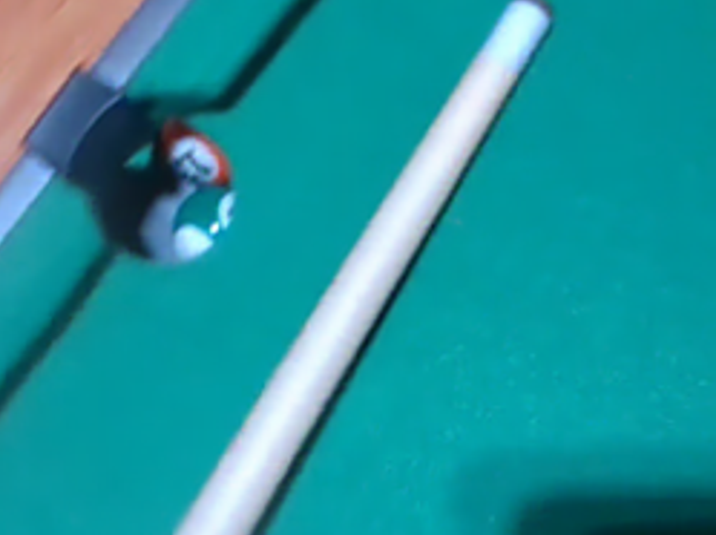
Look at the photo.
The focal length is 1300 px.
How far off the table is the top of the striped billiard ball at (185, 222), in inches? 1.7 in
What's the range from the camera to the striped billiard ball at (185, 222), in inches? 13.6 in
